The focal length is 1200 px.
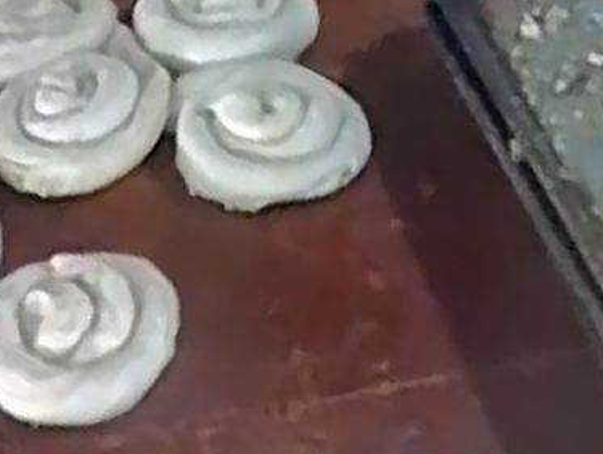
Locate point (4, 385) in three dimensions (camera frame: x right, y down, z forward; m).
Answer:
(-0.151, 0.080, 0.602)

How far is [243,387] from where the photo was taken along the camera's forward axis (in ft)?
2.056

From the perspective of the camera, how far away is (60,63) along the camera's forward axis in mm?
759

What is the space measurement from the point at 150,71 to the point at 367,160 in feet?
0.501

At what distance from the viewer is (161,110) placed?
73.9cm

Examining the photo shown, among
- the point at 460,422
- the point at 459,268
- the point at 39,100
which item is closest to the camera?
the point at 460,422

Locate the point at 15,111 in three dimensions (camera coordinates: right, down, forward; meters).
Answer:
(-0.176, -0.071, 0.742)

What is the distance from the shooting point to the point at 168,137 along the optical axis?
2.398 feet

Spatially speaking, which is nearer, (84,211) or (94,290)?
(94,290)

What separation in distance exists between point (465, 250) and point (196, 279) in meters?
0.152

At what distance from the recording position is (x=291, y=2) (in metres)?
0.806

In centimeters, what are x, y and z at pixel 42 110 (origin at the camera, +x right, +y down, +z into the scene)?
(-15.8, -7.1, 73.4)

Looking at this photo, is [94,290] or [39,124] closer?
[94,290]

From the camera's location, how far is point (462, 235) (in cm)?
68.8

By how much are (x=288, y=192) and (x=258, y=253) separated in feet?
0.132

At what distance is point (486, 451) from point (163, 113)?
11.57 inches

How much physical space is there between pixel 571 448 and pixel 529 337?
73 millimetres

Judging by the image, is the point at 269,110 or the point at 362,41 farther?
the point at 362,41

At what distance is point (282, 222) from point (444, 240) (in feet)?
0.309

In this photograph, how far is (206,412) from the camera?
0.615 meters

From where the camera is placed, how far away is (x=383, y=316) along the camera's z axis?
65.5cm

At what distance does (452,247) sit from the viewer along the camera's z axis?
0.682m

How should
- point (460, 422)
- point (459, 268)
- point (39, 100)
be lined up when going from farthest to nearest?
point (39, 100) → point (459, 268) → point (460, 422)
